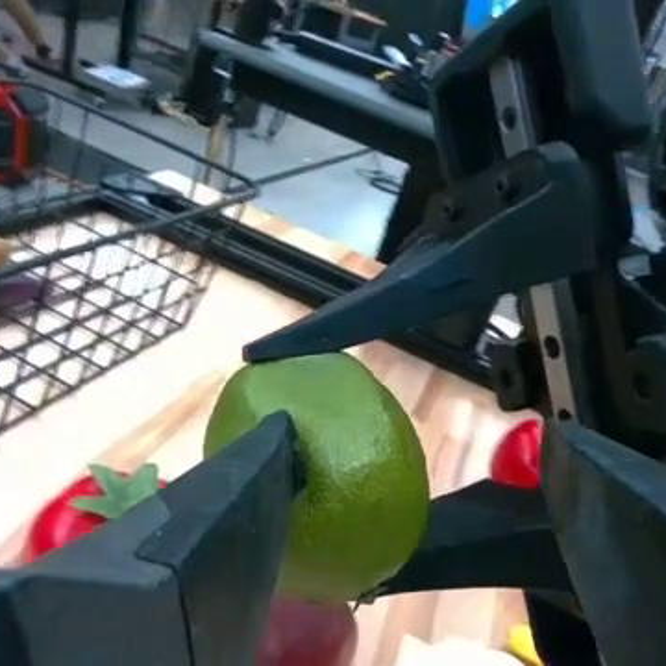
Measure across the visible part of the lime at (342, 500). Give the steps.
Physical span ≈ 4.7 cm
Opposite edges: (265, 363), (385, 577)
Apparent span = √((385 - 265)² + (577 - 363)²) = 245 px
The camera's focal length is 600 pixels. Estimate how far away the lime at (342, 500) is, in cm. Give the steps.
Depth = focal length × physical span / apparent span = 600 × 4.7 / 245 = 11.5 cm
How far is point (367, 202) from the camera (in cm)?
374.3
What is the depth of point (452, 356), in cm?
53.9
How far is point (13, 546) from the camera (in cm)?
26.8
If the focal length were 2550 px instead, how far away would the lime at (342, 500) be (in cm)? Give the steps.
Depth = focal length × physical span / apparent span = 2550 × 4.7 / 245 = 48.9 cm
